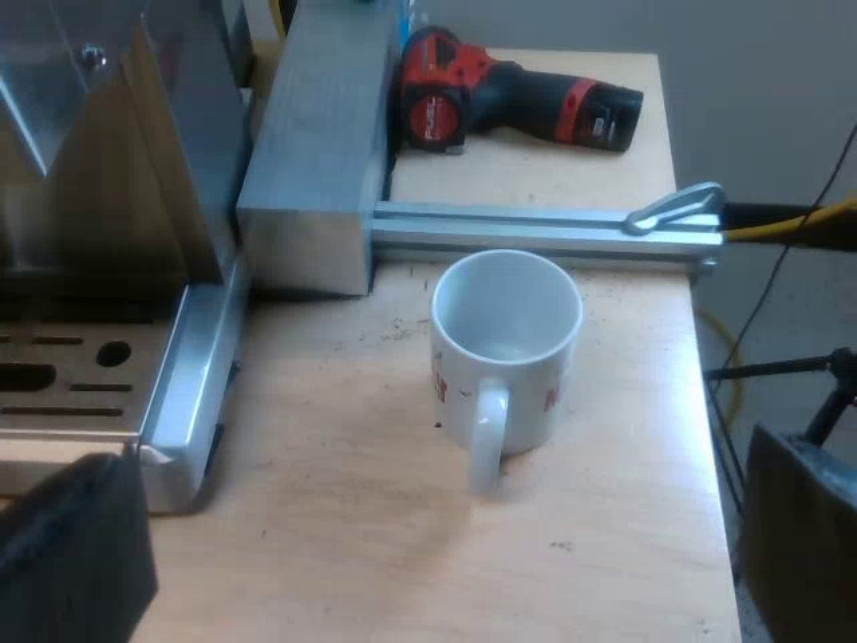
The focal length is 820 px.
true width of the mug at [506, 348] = 7.4 cm
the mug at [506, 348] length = 12.0 cm
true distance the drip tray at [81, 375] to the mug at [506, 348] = 24.8 cm
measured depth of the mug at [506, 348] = 51.5 cm
